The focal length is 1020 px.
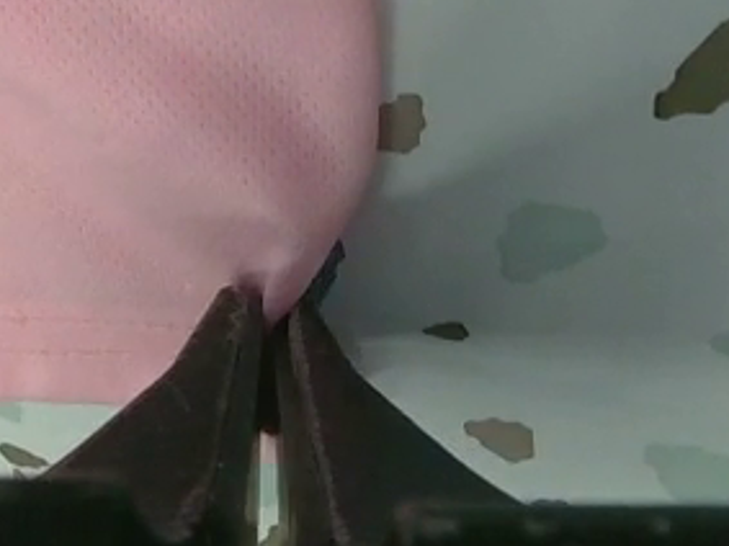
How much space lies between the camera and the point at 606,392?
0.150 meters

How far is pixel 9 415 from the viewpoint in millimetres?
185

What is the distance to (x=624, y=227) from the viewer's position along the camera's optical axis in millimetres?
132

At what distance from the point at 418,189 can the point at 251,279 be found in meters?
0.028

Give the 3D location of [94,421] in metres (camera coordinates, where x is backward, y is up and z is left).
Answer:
(-0.180, -0.026, 0.048)

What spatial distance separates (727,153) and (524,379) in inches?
1.80

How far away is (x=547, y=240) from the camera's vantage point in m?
0.136

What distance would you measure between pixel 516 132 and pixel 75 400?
0.297ft

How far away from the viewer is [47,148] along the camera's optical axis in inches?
5.46

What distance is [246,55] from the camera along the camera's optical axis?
12.4 cm

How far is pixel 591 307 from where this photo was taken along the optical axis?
14.1 cm

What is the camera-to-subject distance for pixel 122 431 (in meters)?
0.093

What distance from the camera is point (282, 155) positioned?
130mm

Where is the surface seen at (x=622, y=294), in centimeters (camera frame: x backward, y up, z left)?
(-13.9, -0.3, -3.4)

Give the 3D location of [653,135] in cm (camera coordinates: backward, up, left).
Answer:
(-12.3, 1.7, -3.4)

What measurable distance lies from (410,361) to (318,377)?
4.6 cm

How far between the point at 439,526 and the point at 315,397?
69mm
